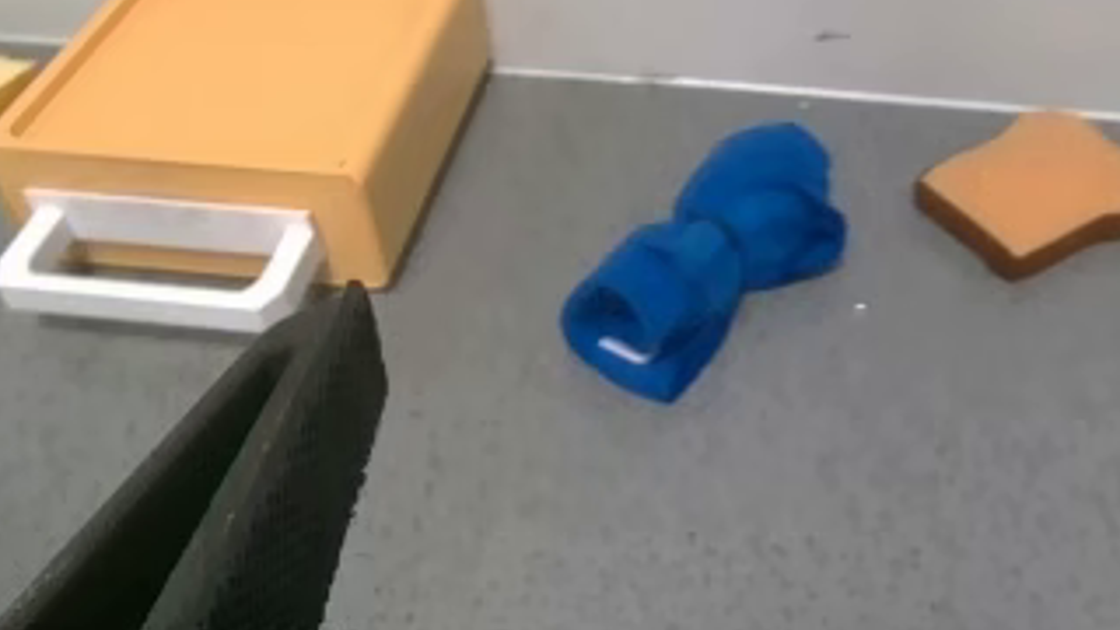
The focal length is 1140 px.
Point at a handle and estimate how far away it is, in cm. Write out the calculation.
Location: (75, 218)
Opposite edges: (3, 249), (314, 274)
Span in pixels = √((314 - 3)² + (274 - 249)²) = 312 px
Physical span ≈ 10.7 cm
Depth = focal length · physical span / span in pixels = 1140 · 10.7 / 312 = 39.1 cm
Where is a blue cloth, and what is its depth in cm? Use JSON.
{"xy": [754, 232], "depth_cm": 36.7}
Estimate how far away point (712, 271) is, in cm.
35.1
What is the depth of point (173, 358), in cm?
36.5
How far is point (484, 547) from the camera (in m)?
0.313
